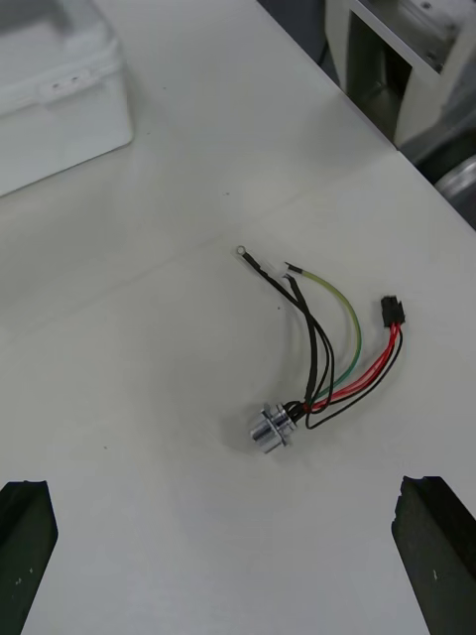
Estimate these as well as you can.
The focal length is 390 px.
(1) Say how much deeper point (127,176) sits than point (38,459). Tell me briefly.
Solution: Something like 0.098 meters.
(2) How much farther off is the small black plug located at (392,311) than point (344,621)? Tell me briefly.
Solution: Just about 0.079 meters.
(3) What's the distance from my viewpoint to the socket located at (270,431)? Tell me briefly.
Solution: 0.289 meters from the camera.
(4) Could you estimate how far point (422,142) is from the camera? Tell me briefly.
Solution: Estimated at 0.391 meters.
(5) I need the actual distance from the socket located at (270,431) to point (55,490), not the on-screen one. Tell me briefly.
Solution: Around 0.160 meters, point to point.
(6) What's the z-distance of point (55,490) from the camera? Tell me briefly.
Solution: The camera is 0.276 meters from point (55,490).
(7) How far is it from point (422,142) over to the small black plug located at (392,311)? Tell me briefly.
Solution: Best guess: 0.188 meters.
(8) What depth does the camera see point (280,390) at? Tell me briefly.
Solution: 0.313 meters.
